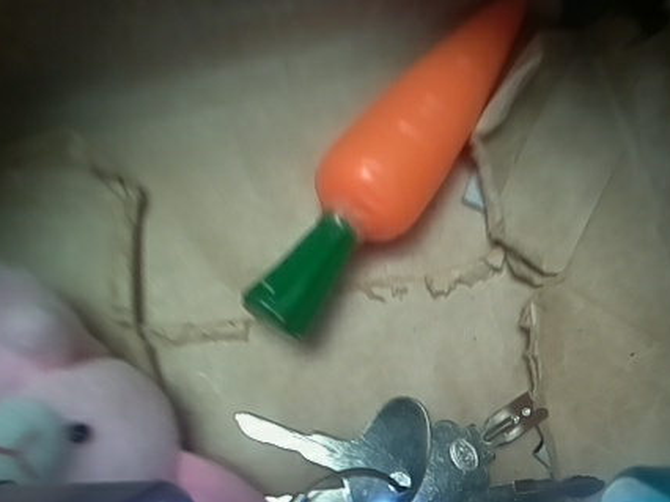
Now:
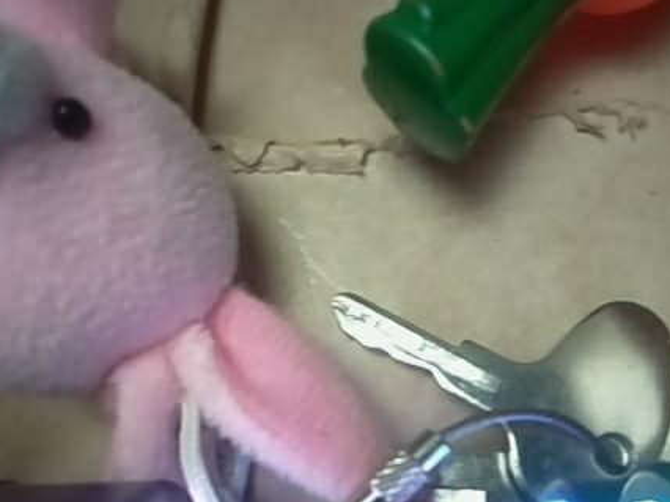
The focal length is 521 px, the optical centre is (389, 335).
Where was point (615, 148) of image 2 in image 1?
[391, 306]
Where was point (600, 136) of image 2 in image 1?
[381, 300]
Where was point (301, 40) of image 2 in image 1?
[197, 255]
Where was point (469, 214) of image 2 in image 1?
[311, 354]
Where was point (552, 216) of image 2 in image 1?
[358, 350]
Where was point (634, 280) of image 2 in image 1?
[406, 381]
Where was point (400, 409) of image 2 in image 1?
[284, 473]
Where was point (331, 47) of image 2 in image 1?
[216, 260]
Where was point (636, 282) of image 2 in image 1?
[407, 382]
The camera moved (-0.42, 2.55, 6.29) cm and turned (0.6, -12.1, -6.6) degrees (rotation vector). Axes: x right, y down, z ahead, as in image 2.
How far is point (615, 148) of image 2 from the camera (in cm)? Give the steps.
Same point in image 1: (391, 306)
Lens distortion: small
With the camera's turn undone = (391, 306) rotated by (-0.6, 12.1, 6.6) degrees = (506, 318)
Shift in y = 318 - 148 = 170 px
Pixels from centre = 318 - 335 = -17 px
Depth = (focal length × move down - pixels from centre × move ahead) / shift = (521 × 2.55 - (-17) × 6.29) / 170 = (1328.55 - (-106.93)) / 170 = 1435.48 / 170 = 8.4 cm
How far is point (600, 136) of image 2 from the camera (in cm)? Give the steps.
Same point in image 1: (381, 300)
Lens distortion: small
With the camera's turn undone = (381, 300) rotated by (-0.6, 12.1, 6.6) degrees = (496, 311)
Shift in y = 311 - 136 = 175 px
Pixels from centre = 311 - 335 = -24 px
Depth = (focal length × move down - pixels from centre × move ahead) / shift = (521 × 2.55 - (-24) × 6.29) / 175 = (1328.55 - (-150.96)) / 175 = 1479.51 / 175 = 8.5 cm
